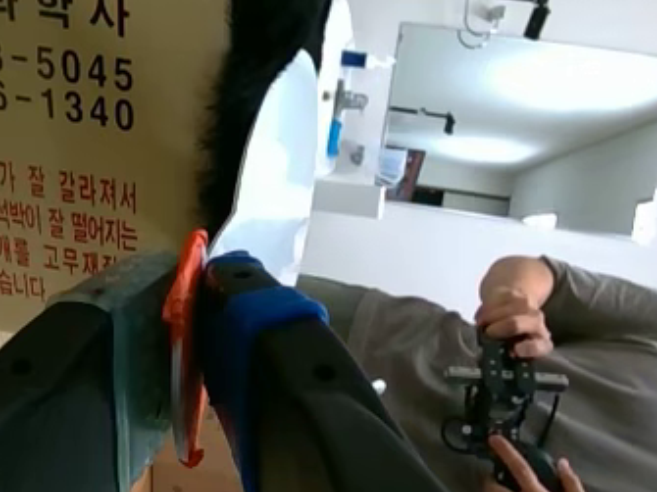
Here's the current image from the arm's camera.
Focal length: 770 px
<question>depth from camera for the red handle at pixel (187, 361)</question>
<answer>0.105 meters</answer>
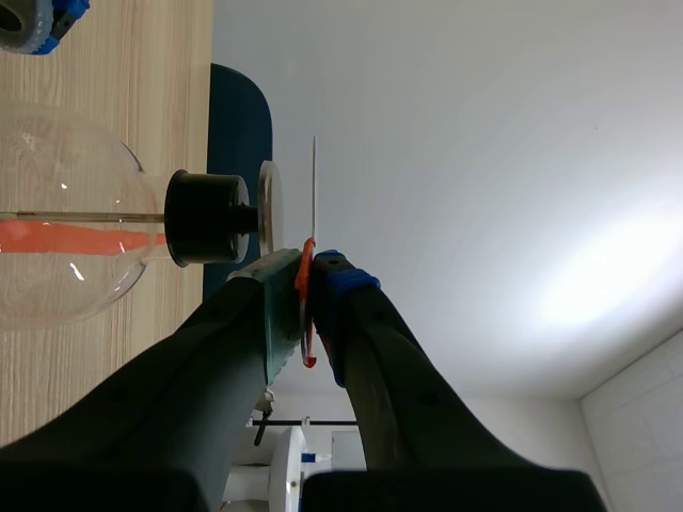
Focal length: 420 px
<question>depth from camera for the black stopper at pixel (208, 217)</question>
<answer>0.161 meters</answer>
